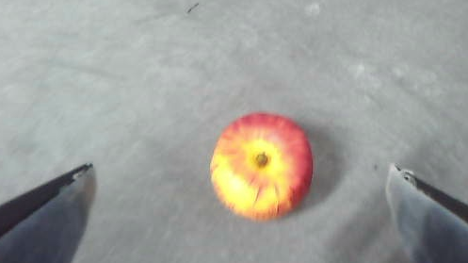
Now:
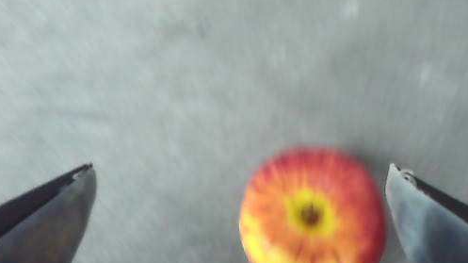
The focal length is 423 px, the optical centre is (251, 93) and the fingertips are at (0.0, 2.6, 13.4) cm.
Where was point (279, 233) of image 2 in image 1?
[239, 169]
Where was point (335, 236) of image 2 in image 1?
[277, 174]
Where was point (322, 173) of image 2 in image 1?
[274, 132]
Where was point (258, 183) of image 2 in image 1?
[228, 133]
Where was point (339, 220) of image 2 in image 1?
[281, 164]
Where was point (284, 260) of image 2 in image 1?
[240, 187]
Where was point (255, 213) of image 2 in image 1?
[224, 154]
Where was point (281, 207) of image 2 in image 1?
[242, 152]
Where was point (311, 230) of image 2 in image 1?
[261, 169]
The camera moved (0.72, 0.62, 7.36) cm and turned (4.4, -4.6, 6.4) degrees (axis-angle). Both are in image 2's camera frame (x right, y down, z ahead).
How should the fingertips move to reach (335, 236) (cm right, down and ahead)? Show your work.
In image 1: (277, 174)
Lens distortion: small
With the camera's turn undone = (277, 174) rotated by (-4.4, 4.6, -6.4) degrees = (323, 204)
Shift in y = 204 - 236 = -32 px
Pixels from centre = 204 - 93 = 111 px
Depth = (focal length × move down - pixels from centre × move ahead) / shift = (423 × 0.62 - 111 × 7.36) / (-32) = (262.26 - 816.96) / (-32) = -554.7 / (-32) = 17.3 cm
Right of the camera = (x - centre x) × depth / focal length = (335 - 251) × 17.3 / 423 = 3.4 cm
Down from the camera = (y - centre y) × depth / focal length = (236 - 93) × 17.3 / 423 = 5.8 cm
Offset = (right, down, depth) - fingertips = (3.4, 5.8, 17.3) - (0.0, 2.6, 13.4) = (3.4, 3.2, 3.9) cm
Between the fingers? no
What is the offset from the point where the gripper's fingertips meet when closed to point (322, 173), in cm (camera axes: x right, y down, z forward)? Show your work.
In image 1: (274, 132)
Lens distortion: small
With the camera's turn undone = (274, 132) rotated by (-4.4, 4.6, -6.4) degrees = (315, 161)
Shift in y = 161 - 173 = -12 px
Pixels from centre = 161 - 93 = 68 px
Depth = (focal length × move down - pixels from centre × move ahead) / shift = (423 × 0.62 - 68 × 7.36) / (-12) = (262.26 - 500.48) / (-12) = -238.22 / (-12) = 19.9 cm
Right of the camera = (x - centre x) × depth / focal length = (322 - 251) × 19.9 / 423 = 3.3 cm
Down from the camera = (y - centre y) × depth / focal length = (173 - 93) × 19.9 / 423 = 3.8 cm
Offset = (right, down, depth) - fingertips = (3.3, 3.8, 19.9) - (0.0, 2.6, 13.4) = (3.3, 1.2, 6.5) cm
Between the fingers? no
